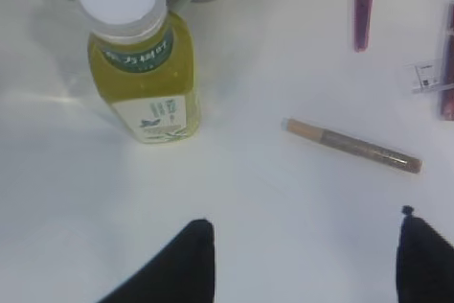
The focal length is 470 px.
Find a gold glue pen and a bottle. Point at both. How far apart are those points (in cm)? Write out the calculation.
Gold glue pen: pixel (329, 138), depth ≈ 42.6 cm
Bottle: pixel (141, 47), depth ≈ 23.8 cm
Gap across the image ≈ 11.8 cm
Depth gap = 42.6 − 23.8 = 18.8 cm
Total distance = √(gap across the image² + depth gap²) = √(11.8² + 18.8²) = 22.2 cm
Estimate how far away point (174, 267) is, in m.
0.092
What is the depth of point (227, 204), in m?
0.404
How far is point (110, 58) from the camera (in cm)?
25.6
